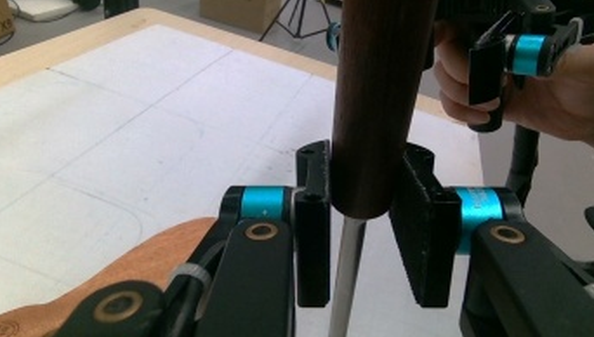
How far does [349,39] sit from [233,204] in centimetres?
4.4

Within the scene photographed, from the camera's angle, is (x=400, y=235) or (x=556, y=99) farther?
(x=556, y=99)

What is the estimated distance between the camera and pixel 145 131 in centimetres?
37.9

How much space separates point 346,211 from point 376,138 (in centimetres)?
2.5

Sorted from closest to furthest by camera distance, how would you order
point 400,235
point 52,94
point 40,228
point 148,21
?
point 400,235 → point 40,228 → point 52,94 → point 148,21

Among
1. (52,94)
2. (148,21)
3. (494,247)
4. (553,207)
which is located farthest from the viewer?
(553,207)

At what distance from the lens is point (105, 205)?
30.2 centimetres

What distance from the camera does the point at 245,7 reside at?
2161 mm

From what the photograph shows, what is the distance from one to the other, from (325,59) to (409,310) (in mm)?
1967

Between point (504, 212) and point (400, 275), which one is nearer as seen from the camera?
point (504, 212)

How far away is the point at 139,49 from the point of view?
50.8 centimetres

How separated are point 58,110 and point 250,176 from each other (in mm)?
203

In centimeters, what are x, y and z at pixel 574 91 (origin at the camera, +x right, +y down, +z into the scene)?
(17.8, -4.9, 22.6)

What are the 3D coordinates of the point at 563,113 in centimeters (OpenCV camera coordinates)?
(18.5, -3.8, 24.6)

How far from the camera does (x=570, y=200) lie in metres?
1.486

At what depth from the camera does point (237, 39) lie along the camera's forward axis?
2.083 ft

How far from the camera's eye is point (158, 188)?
32.6cm

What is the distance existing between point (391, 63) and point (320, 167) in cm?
3.0

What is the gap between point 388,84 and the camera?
77 millimetres

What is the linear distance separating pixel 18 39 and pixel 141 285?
6.902 ft

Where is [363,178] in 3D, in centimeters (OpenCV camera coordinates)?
(1.7, 0.2, 9.2)

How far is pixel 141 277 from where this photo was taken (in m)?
0.249

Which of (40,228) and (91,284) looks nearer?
(91,284)
